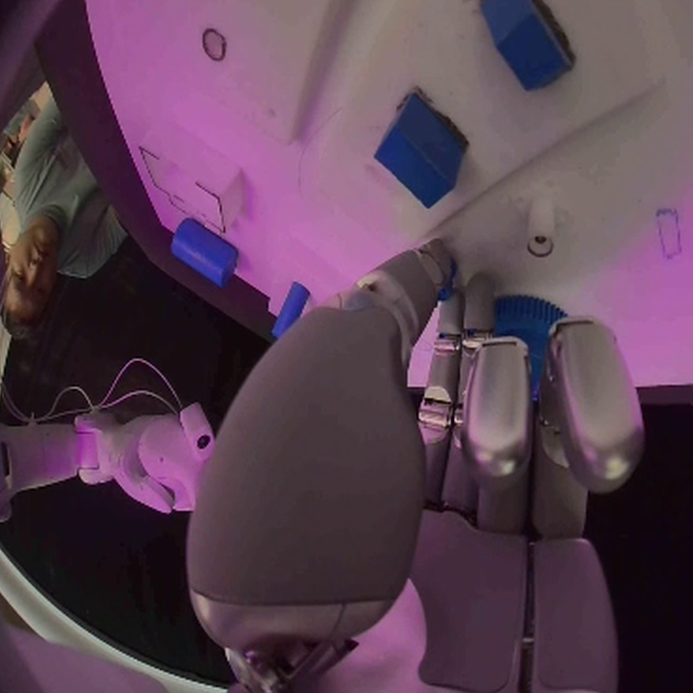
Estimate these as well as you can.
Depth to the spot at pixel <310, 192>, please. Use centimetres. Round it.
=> 13 cm
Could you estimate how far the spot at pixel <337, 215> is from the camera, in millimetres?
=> 133 mm
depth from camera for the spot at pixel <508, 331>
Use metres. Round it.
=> 0.11 m
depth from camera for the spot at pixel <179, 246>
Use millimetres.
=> 209 mm
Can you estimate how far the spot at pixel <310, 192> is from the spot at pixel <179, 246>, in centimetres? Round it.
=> 16 cm
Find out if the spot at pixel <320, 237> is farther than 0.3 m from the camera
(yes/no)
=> no
